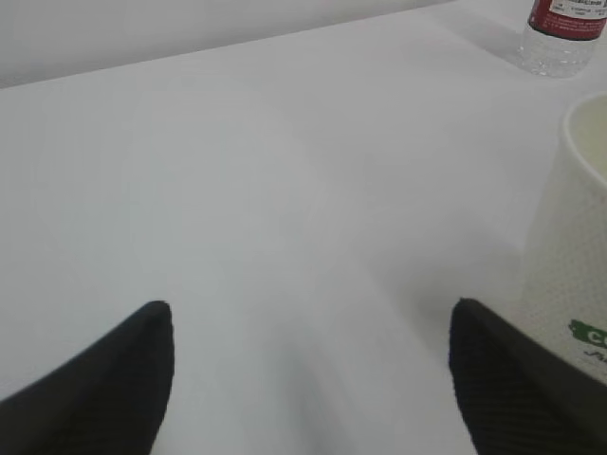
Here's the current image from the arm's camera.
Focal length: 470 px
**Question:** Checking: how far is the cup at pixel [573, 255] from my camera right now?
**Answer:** 16.2 centimeters.

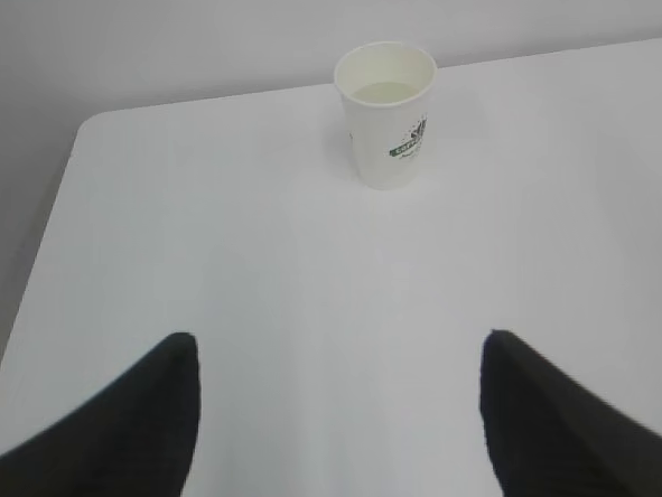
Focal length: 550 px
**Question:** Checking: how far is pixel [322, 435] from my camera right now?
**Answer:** 40.0 centimeters.

